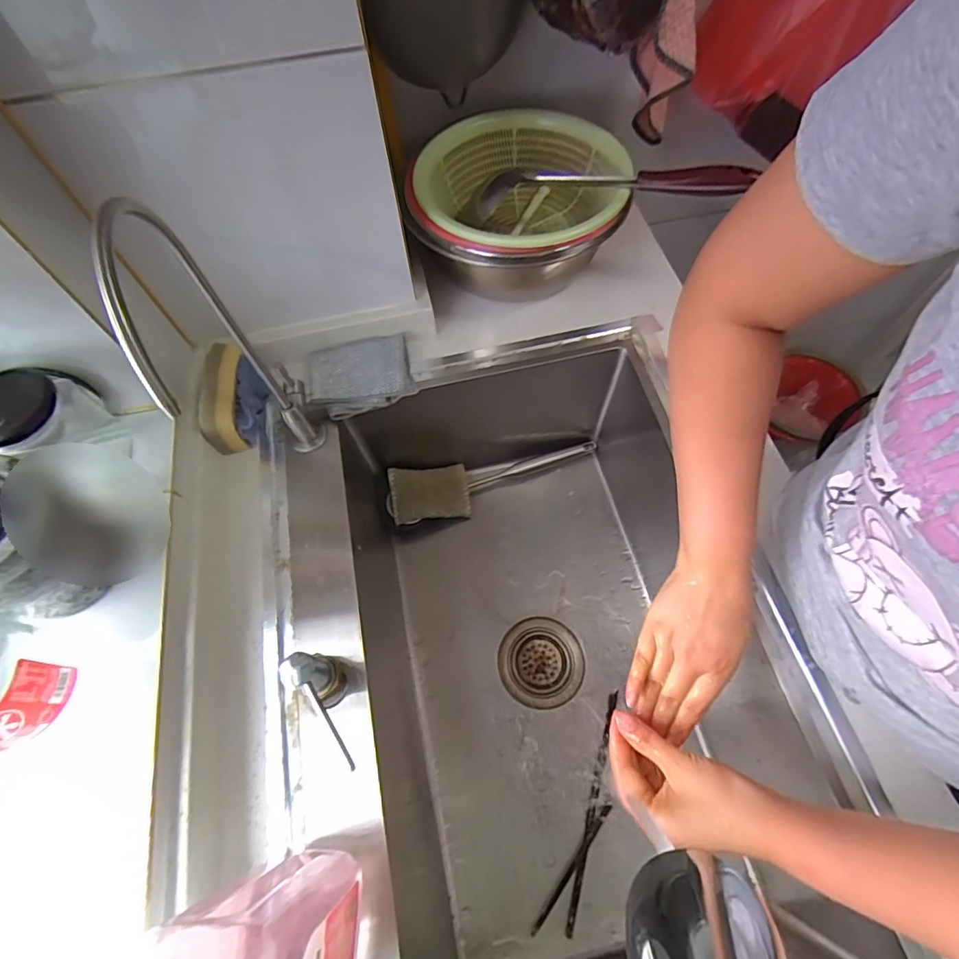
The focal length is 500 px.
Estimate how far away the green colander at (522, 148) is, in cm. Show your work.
Endpoints: (406, 175), (633, 173)
True size ≈ 27.0 cm
Size in pixels = sqrt((633 - 406)^2 + (175 - 173)^2) = 227 px
Depth = focal length * true size / size in pixels = 500 * 27.0 / 227 = 59.5 cm
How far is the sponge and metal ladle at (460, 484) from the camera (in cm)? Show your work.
Endpoints: (386, 479), (595, 450)
True size ≈ 30.4 cm
Size in pixels = sqrt((595 - 386)^2 + (479 - 450)^2) = 211 px
Depth = focal length * true size / size in pixels = 500 * 30.4 / 211 = 72.0 cm
